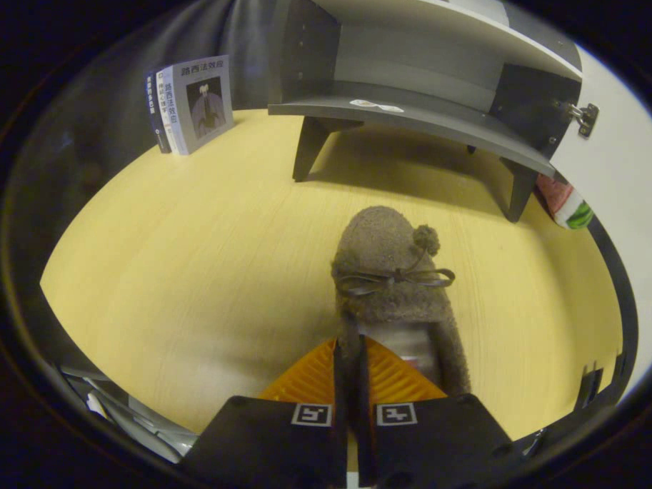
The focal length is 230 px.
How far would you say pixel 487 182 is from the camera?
336 mm

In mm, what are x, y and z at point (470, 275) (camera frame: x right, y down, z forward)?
(153, 37, 213)

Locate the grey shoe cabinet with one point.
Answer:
[405,71]

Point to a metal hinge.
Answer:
(583,116)

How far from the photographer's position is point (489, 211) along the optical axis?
0.927 feet

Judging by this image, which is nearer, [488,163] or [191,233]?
[191,233]

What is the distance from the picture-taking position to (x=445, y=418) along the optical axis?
0.050 metres

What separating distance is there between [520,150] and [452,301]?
22.4cm

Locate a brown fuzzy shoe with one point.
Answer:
[391, 271]

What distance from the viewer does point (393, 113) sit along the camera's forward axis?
0.620 ft

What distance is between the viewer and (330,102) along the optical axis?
208 millimetres

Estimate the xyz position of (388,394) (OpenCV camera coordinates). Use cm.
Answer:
(2.5, 7.5, 7.9)

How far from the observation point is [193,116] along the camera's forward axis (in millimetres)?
334

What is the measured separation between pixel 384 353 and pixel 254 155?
378mm

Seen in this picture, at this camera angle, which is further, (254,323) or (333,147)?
(333,147)

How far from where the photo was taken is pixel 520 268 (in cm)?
21.5

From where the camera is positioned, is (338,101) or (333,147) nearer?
(338,101)

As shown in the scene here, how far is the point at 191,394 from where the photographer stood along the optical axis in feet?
0.445

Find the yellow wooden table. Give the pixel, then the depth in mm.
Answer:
[191,271], 217 mm

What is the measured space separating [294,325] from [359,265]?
0.081m

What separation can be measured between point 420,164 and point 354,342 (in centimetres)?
34.3
